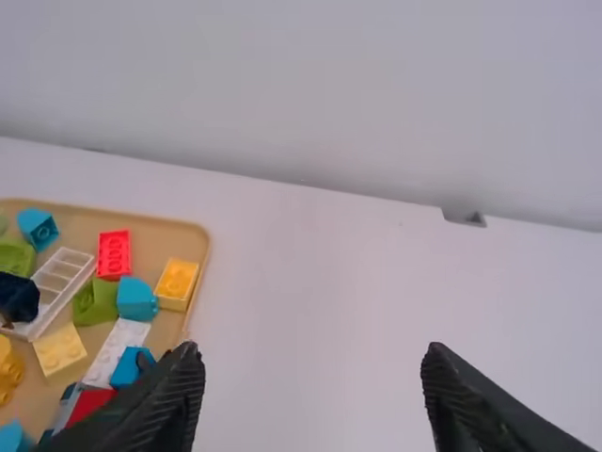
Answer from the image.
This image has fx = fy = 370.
how far sideways is the red block at x=113, y=255 from the tool tip
Measure in millimetres. Answer: 212 millimeters left
From the jaws, how far left or right is the light yellow block at x=59, y=350? Measure in millimetres. Answer: 209 millimeters left
For this image, determine the depth of the light yellow block at x=59, y=350. Measure in millimetres. Answer: 304 millimeters
gripper pushed 100 millimeters where it points... still short of the red block at x=113, y=255? Answer: yes
